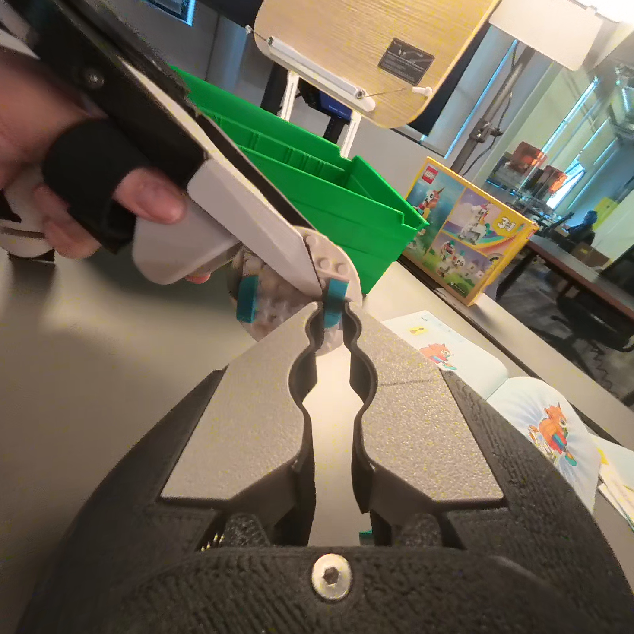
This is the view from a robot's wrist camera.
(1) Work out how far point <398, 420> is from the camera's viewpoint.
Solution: roughly 78 millimetres
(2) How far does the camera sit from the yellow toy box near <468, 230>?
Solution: roughly 519 millimetres
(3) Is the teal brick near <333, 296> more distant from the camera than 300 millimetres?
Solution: no
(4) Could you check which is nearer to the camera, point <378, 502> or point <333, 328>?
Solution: point <378, 502>
